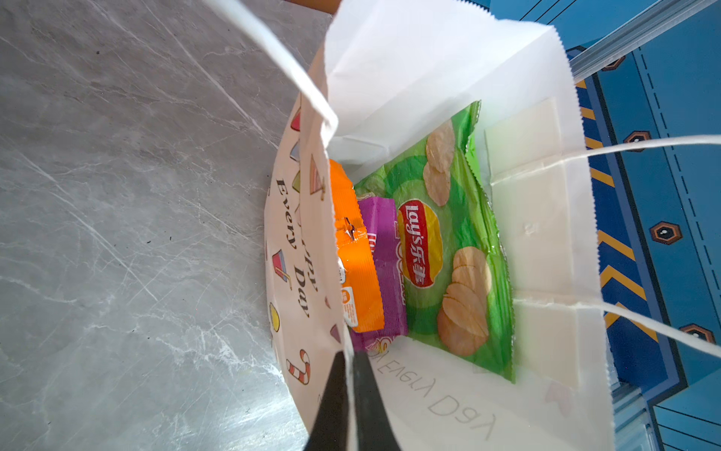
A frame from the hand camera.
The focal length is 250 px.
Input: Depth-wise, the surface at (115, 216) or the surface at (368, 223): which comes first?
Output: The surface at (368, 223)
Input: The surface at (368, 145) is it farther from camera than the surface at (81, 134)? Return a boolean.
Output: False
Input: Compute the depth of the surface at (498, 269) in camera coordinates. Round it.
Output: 0.17 metres
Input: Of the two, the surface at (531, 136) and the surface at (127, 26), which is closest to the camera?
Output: The surface at (531, 136)
